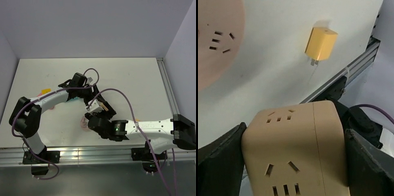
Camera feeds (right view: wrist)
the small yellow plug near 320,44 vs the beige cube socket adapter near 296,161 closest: the beige cube socket adapter
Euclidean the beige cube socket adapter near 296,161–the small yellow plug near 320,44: 25.1 cm
